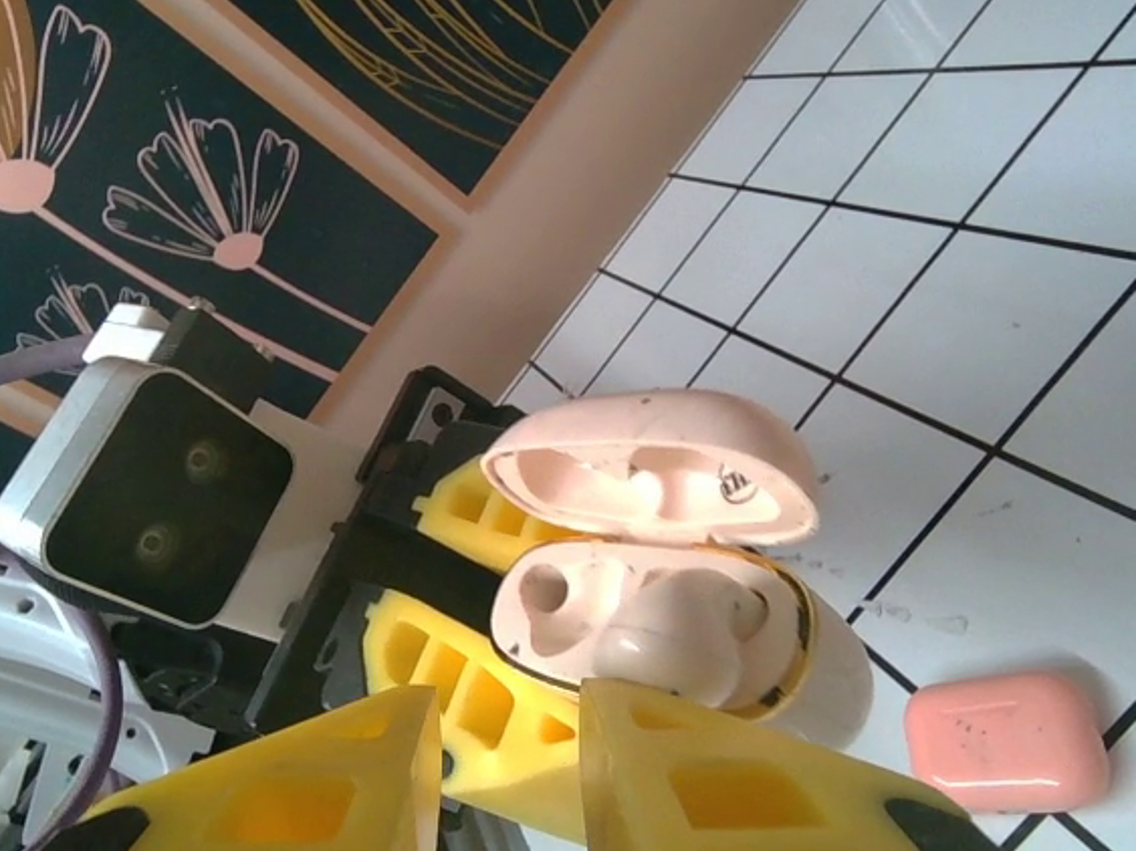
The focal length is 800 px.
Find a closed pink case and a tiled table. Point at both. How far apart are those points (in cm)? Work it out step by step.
Closed pink case: at (1009, 737), depth ≈ 26.3 cm
Tiled table: at (975, 299), depth ≈ 38.4 cm
Offset across the image ≈ 17.7 cm
Depth offset = 38.4 − 26.3 = 12.1 cm
Straight-line distance = √(offset across the image² + depth offset²) = √(17.7² + 12.1²) = 21.4 cm
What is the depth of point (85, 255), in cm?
64.6
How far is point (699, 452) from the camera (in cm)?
10.2
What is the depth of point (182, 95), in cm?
62.6
